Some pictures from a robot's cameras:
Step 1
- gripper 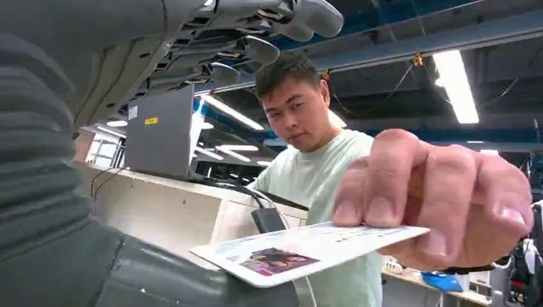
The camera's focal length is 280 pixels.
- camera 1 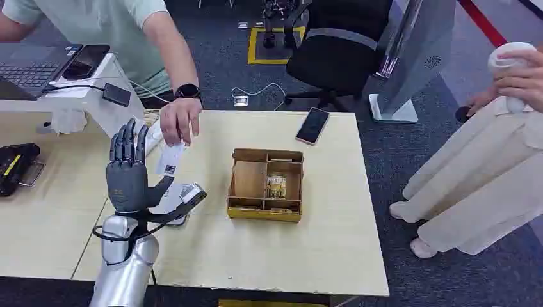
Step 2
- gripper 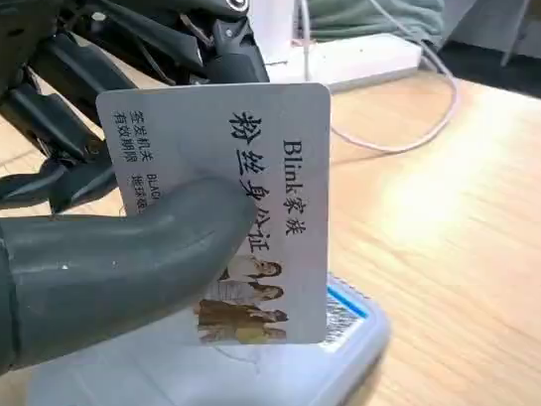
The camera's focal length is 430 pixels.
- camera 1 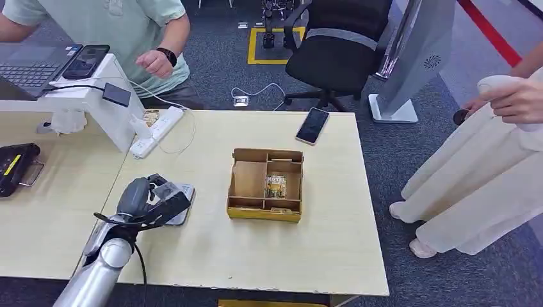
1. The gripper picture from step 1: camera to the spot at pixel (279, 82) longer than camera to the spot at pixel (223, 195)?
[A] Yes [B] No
A
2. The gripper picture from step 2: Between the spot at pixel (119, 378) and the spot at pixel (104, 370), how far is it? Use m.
0.007 m.
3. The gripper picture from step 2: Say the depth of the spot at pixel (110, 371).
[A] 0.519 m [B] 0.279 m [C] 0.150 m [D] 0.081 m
C
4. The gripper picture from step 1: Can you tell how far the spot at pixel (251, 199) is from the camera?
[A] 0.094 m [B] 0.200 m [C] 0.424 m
C
